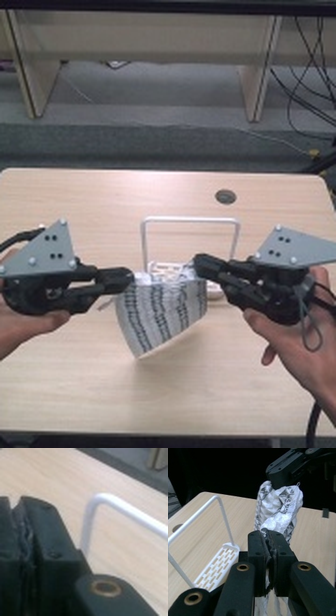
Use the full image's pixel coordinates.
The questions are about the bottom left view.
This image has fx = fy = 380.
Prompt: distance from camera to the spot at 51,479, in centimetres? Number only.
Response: 63.5

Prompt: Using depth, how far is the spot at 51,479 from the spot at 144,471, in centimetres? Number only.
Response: 131.5

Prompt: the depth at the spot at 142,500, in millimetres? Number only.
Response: 625

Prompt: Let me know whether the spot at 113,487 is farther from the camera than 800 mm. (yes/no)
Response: no

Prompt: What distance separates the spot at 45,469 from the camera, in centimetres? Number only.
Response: 65.8

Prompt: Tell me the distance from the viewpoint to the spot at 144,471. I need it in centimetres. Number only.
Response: 189.2

